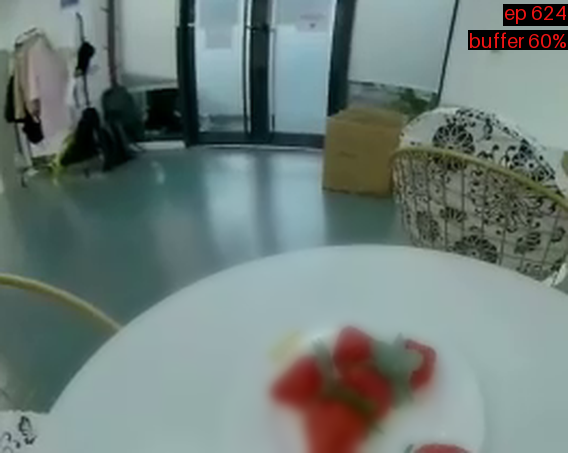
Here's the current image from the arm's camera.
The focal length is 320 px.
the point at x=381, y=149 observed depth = 2.21m.
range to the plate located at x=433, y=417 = 0.15m.
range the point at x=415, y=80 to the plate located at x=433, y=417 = 3.36m.
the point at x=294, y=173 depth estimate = 3.00m.
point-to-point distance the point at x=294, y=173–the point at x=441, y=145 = 2.52m.
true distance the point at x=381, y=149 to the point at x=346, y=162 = 0.26m.
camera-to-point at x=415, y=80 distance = 2.96m.
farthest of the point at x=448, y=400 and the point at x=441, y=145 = The point at x=441, y=145.
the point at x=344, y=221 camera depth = 2.15m.
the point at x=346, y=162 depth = 2.34m.
